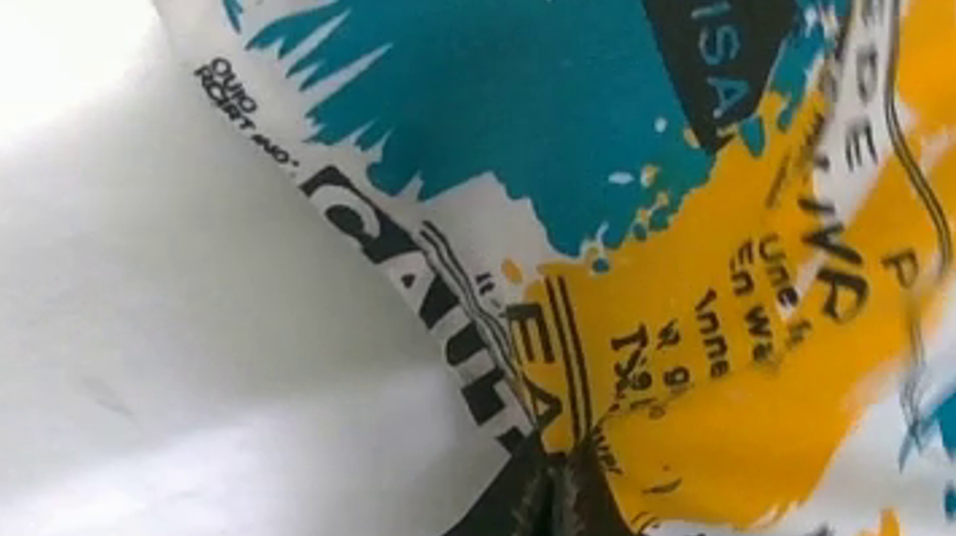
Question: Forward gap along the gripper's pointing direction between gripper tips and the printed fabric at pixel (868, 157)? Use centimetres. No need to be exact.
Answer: 5 cm in the pointing direction.

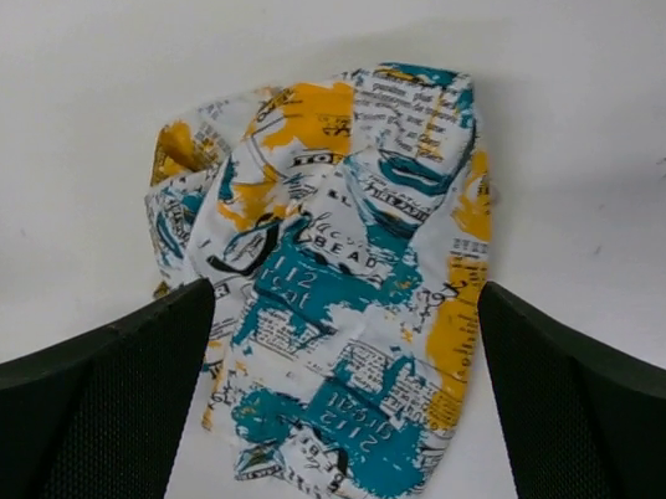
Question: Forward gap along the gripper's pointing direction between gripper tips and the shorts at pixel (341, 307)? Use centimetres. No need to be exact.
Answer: 13 cm in the pointing direction.

